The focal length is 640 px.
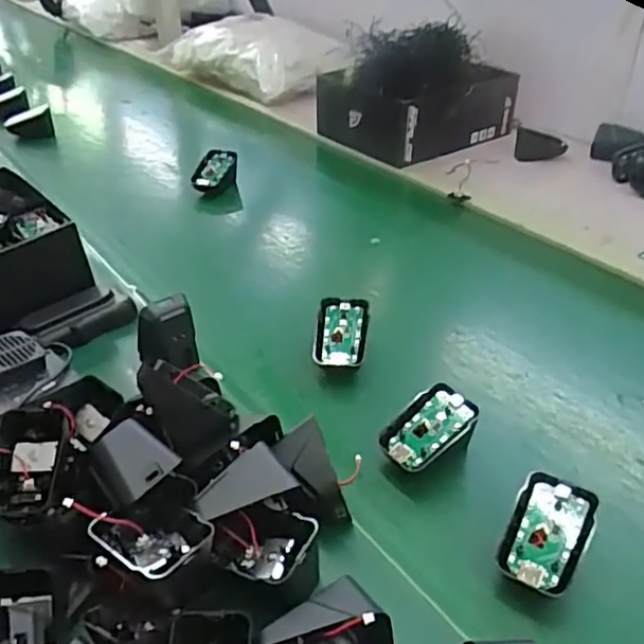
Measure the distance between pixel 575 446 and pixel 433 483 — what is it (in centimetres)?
11.0

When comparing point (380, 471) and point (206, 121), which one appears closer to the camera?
point (380, 471)

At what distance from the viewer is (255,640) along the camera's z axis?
316 mm

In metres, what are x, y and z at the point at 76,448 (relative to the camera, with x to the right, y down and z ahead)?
(-0.179, 0.092, 0.465)

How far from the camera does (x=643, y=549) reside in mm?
402

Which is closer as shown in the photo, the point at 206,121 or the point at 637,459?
the point at 637,459

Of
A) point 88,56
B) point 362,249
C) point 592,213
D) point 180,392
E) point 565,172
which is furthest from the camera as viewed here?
point 88,56

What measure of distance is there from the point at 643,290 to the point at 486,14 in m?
0.55

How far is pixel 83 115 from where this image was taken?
1.39m

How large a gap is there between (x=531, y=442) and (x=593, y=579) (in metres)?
0.11

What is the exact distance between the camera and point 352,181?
0.94 meters

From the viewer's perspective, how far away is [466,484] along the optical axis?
1.473 ft

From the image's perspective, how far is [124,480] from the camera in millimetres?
362

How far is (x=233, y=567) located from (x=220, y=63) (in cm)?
103.5

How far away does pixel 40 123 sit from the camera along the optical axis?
3.503 feet

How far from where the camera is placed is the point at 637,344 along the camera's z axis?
1.865 ft

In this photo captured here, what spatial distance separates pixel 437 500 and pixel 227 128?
958mm

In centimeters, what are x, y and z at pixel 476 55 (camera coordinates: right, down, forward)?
(24.5, -42.4, 101.6)

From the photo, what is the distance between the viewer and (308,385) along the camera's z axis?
53.8 cm

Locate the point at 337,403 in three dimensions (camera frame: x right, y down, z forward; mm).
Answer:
(13, 66, 524)

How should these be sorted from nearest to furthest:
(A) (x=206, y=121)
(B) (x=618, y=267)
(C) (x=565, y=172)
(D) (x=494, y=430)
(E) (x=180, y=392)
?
1. (E) (x=180, y=392)
2. (D) (x=494, y=430)
3. (B) (x=618, y=267)
4. (C) (x=565, y=172)
5. (A) (x=206, y=121)

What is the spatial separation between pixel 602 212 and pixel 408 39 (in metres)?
0.39

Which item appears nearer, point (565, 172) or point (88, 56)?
point (565, 172)
